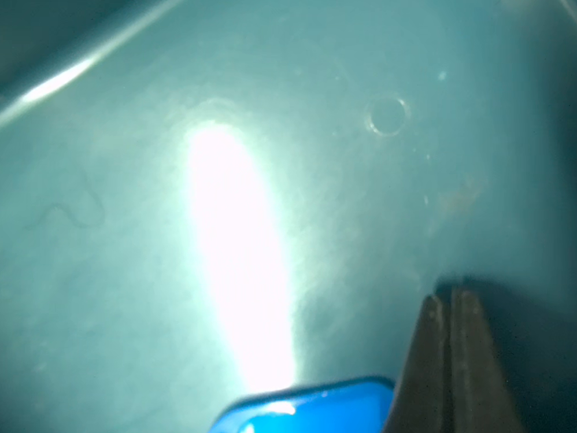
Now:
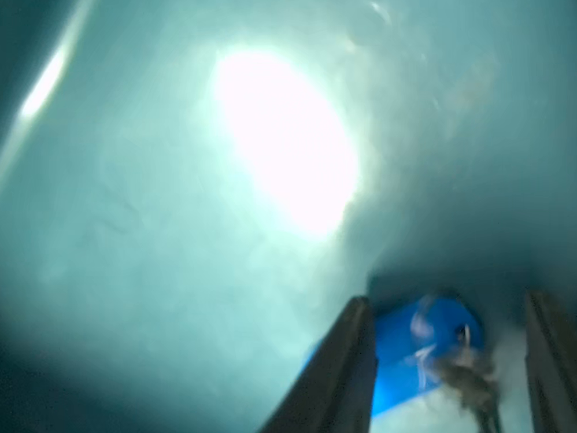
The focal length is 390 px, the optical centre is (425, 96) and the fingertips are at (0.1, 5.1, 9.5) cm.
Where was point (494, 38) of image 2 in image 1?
[487, 160]
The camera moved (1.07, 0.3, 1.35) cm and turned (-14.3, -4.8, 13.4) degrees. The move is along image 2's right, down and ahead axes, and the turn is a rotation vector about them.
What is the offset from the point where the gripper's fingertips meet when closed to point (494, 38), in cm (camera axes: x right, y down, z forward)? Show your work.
Same point in image 1: (487, 160)
Lens distortion: small
Corrected for the turn = (487, 160) rotated by (14.3, 4.8, -13.4) degrees = (522, 43)
Disparity in x = 522 - 494 = 28 px
Pixels from centre = 522 - 425 = 97 px
Depth = (focal length × move right - pixels from centre × move ahead) / disparity = (390 × 1.07 - 97 × 1.35) / 28 = (417.3 - 130.95) / 28 = 286.35 / 28 = 10.2 cm
Right of the camera = (x - centre x) × depth / focal length = (494 - 425) × 10.2 / 390 = 1.8 cm
Down from the camera = (y - centre y) × depth / focal length = (38 - 96) × 10.2 / 390 = -1.5 cm
Offset = (right, down, depth) - fingertips = (1.8, -1.5, 10.2) - (0.1, 5.1, 9.5) = (1.7, -6.6, 0.7) cm
Would the fingertips close on that exact spot? no
